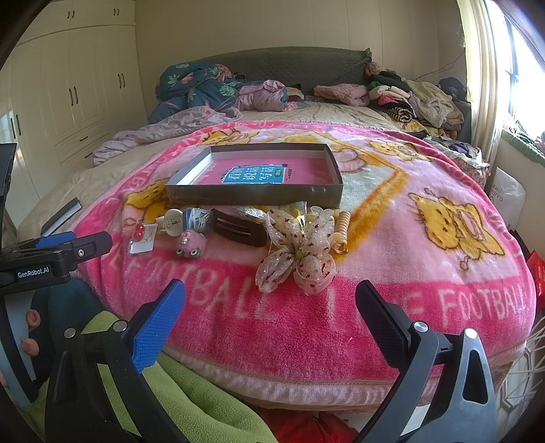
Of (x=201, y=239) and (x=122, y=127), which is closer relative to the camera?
(x=201, y=239)

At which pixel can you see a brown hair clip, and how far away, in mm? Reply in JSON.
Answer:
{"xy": [238, 230], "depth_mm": 284}

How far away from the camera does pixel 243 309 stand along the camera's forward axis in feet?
0.69

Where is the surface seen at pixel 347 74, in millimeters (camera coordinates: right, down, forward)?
(762, -1478, 1575)

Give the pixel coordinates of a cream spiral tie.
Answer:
[342, 227]

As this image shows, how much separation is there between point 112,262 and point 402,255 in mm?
434

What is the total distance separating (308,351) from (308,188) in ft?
0.72

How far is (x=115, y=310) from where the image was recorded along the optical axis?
229 mm

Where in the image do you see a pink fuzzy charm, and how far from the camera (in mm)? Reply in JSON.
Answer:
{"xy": [191, 244], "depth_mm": 256}

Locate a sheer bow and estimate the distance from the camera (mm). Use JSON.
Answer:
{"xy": [298, 254], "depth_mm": 237}

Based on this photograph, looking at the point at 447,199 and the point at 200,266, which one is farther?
the point at 447,199

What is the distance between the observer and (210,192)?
1.075ft

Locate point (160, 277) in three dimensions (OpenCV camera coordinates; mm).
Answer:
(-147, 71, 245)

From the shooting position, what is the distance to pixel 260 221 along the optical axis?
0.840 ft

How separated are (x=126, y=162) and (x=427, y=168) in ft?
3.61

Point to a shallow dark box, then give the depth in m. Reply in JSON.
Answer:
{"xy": [204, 162], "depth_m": 0.485}

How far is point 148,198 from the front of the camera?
0.38 meters

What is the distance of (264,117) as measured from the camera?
1.07 m

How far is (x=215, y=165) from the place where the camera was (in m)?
0.49

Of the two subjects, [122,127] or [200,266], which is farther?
[122,127]

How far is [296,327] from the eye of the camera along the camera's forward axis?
0.19 metres

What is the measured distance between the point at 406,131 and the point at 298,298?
67.30 inches
